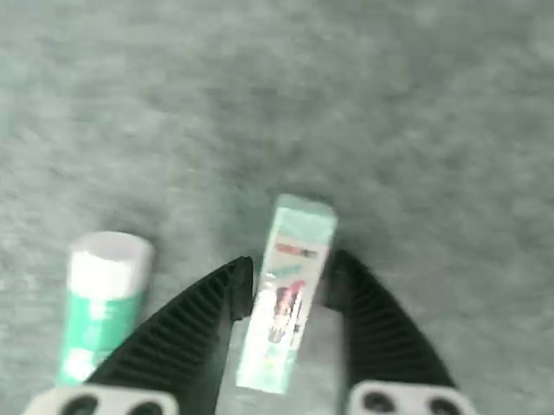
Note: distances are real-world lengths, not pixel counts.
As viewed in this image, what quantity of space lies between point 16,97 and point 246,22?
2.60 inches

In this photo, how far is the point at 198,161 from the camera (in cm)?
10.8

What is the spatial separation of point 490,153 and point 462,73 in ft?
0.072

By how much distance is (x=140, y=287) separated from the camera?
115 mm

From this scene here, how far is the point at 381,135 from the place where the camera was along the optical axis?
102mm

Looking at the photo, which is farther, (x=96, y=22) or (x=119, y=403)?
(x=96, y=22)

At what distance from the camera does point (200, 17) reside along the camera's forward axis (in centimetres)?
9.7

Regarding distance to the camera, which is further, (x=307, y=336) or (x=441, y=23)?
(x=307, y=336)

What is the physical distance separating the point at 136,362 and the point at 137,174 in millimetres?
51

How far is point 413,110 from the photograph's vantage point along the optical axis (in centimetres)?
10.0

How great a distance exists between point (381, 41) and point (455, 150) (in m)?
0.034

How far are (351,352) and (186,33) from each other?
87 mm

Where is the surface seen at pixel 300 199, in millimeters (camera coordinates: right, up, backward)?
(4, 2, -107)

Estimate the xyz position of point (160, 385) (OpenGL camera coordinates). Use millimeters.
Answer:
(-25, -35, -78)

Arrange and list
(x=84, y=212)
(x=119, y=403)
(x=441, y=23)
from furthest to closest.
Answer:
1. (x=84, y=212)
2. (x=441, y=23)
3. (x=119, y=403)

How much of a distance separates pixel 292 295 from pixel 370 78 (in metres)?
0.059

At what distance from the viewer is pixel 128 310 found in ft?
0.374

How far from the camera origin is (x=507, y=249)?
0.360ft

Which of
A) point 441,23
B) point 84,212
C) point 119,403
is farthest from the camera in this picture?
point 84,212

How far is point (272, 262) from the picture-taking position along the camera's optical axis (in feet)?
0.334

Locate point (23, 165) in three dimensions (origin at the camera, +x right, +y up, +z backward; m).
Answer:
(-0.075, 0.012, -0.112)

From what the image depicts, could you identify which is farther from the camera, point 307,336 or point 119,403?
point 307,336

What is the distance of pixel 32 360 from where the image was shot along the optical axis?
134 millimetres
